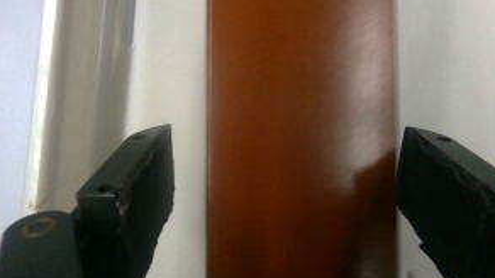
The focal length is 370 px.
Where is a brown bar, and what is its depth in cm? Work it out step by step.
Location: (302, 272)
Endpoints: (209, 135), (394, 135)
Size in pixels = 394 − 209 = 185 px
Real size ≈ 4.1 cm
Distance from the camera = focal length × real size ÷ size in pixels = 370 × 4.1 ÷ 185 = 8.2 cm
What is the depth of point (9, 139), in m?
0.14
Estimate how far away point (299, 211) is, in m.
0.08
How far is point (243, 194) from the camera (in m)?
0.08
